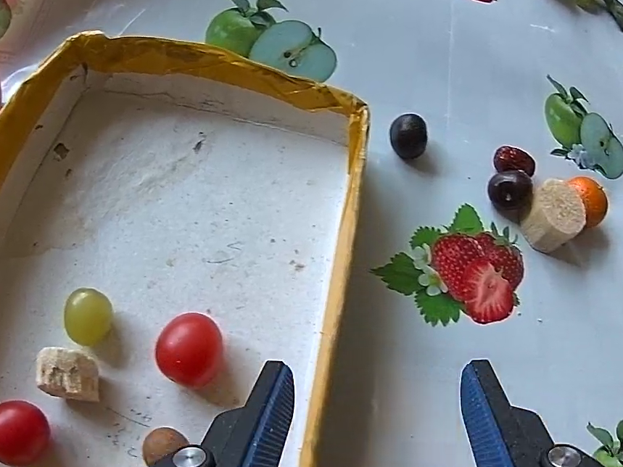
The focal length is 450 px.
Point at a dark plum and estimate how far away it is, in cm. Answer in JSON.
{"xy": [407, 135], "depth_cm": 25.8}
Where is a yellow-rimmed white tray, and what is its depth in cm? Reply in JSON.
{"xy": [352, 188], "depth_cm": 21.1}
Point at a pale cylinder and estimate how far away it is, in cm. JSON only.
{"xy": [558, 215], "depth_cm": 25.6}
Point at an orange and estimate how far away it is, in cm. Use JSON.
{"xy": [591, 199], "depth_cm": 26.9}
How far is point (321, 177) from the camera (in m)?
0.245
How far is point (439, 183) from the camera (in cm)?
27.3
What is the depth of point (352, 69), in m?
0.280
